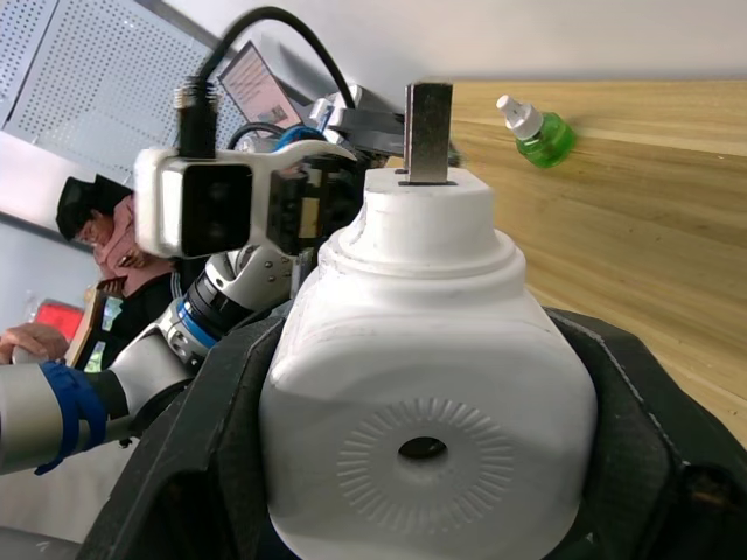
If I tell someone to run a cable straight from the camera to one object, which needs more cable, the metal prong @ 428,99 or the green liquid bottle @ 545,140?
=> the green liquid bottle
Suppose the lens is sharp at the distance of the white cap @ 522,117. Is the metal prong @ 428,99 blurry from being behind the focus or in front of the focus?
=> in front of the focus
